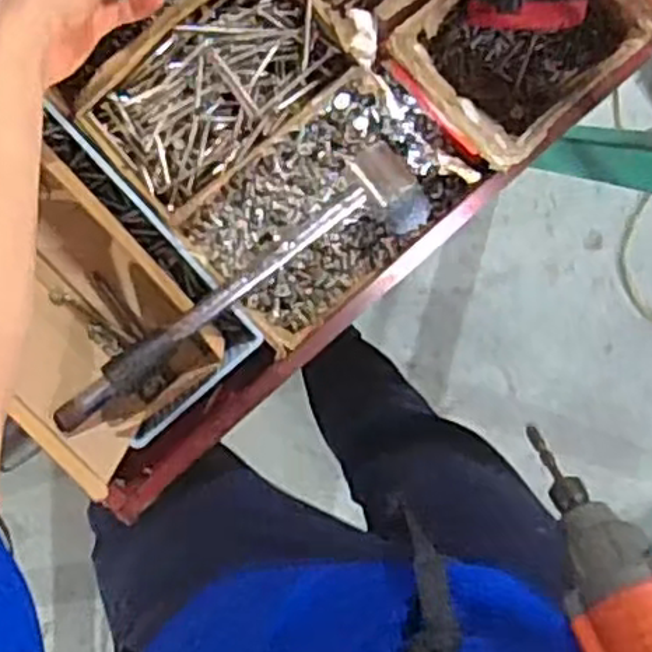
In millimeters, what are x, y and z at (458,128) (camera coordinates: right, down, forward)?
(90, -137, 595)

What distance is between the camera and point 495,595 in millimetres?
589

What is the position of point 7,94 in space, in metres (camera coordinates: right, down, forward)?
(-0.163, -0.118, 0.423)

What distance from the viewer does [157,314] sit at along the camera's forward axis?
0.619 meters

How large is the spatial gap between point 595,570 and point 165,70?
0.390m

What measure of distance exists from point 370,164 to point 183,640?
332 mm

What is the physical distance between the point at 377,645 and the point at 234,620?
10.0cm

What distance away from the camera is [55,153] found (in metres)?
0.570

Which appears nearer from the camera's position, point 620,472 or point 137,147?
point 137,147

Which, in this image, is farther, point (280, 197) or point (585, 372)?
point (585, 372)

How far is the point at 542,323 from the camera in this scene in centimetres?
139.8

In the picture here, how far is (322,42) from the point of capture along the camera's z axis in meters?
0.580

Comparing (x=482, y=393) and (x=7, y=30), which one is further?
(x=482, y=393)

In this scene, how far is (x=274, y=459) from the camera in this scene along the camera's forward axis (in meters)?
1.317

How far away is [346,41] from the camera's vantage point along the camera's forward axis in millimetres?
564

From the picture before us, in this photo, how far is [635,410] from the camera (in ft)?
4.776

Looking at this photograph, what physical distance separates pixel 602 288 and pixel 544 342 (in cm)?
12.0

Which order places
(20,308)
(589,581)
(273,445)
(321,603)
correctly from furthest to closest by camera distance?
(273,445)
(321,603)
(589,581)
(20,308)

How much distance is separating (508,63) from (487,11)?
5.5 cm

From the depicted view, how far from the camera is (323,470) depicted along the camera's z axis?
4.313 ft

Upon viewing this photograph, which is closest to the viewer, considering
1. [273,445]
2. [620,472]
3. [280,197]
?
[280,197]

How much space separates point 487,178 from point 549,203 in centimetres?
76.3

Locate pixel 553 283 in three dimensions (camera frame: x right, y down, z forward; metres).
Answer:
(0.348, -0.070, 1.384)
